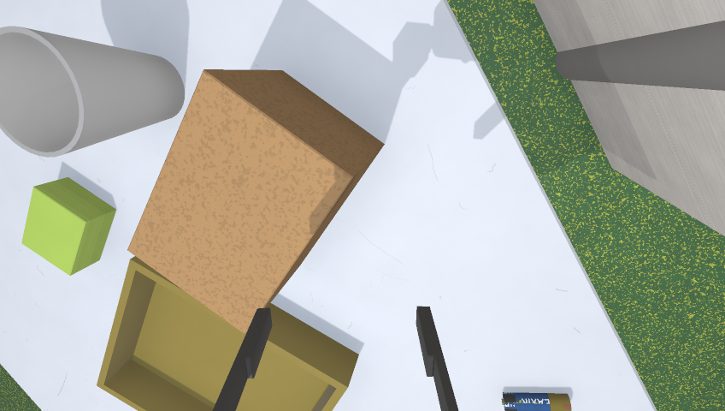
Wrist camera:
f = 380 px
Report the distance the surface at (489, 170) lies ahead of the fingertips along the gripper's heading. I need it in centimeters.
12 cm forward.
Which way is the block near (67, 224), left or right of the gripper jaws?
I'm going with left.
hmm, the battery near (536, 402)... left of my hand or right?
That's right.
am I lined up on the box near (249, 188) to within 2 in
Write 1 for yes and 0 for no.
0
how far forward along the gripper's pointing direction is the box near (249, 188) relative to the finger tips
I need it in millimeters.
54 mm or so.
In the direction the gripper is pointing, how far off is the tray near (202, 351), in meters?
About 0.17 m, forward only.
